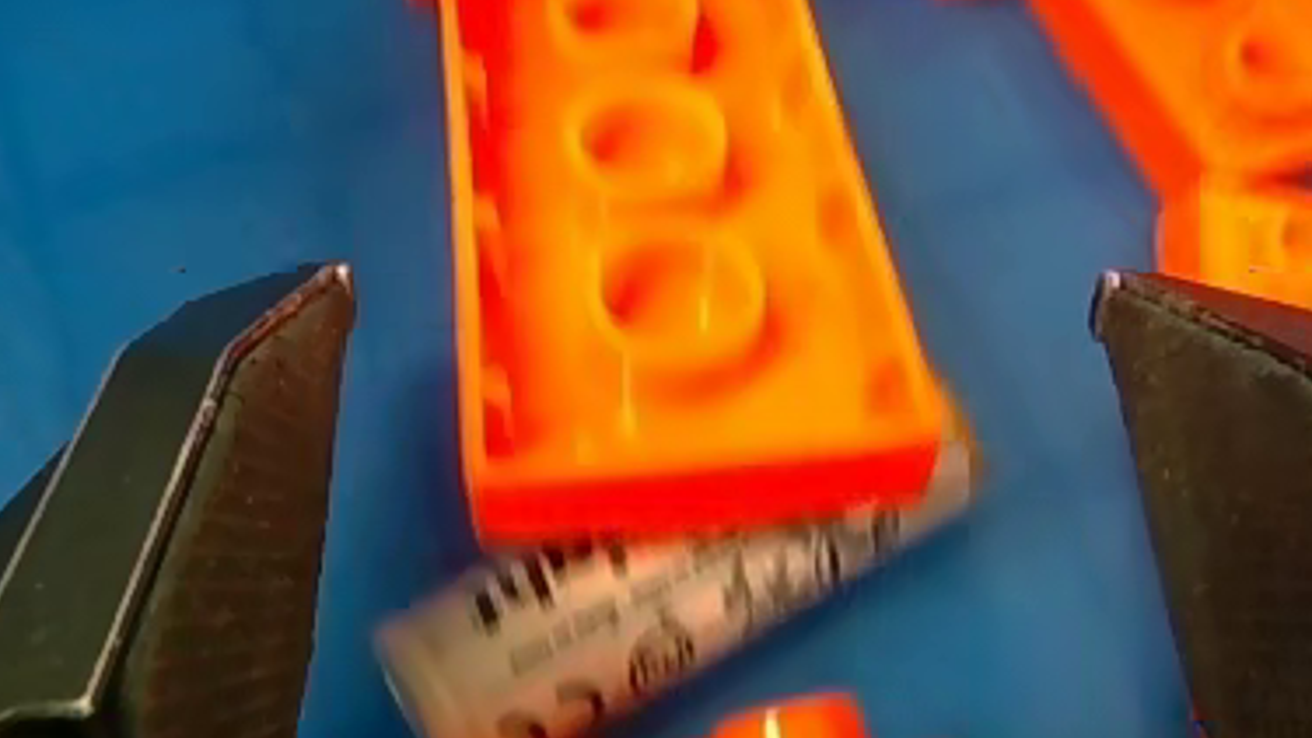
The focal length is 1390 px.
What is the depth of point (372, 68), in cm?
13.7
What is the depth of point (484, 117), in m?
0.12
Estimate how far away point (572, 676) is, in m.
0.11
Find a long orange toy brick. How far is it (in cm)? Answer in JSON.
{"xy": [673, 232], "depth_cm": 11.0}
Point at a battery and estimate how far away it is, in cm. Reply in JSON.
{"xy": [652, 610], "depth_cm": 10.8}
